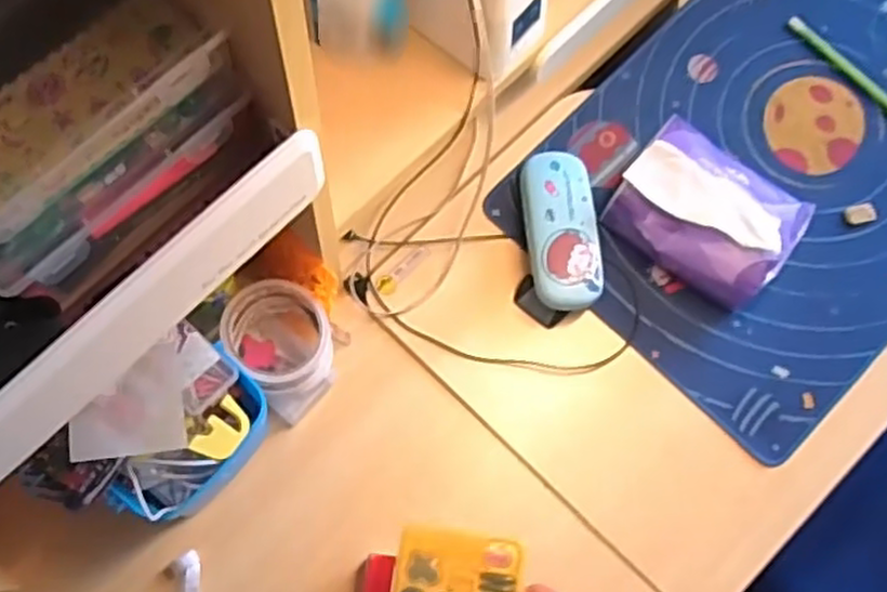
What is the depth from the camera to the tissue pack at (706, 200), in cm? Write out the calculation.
Opposite edges: (628, 166), (782, 268)
Actual span parallel to the image plane ≈ 16.9 cm
Span in the image = √((782 - 628)² + (268 - 166)²) = 185 px
Focal length ≈ 770 px
Distance from the camera = focal length × actual span / span in the image = 770 × 16.9 / 185 = 70.3 cm
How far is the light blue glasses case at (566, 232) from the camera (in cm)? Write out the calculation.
Opposite edges: (549, 151), (572, 314)
Actual span parallel to the image plane ≈ 15.3 cm
Span in the image = √((572 - 549)² + (314 - 151)²) = 165 px
Distance from the camera = focal length × actual span / span in the image = 770 × 15.3 / 165 = 71.4 cm
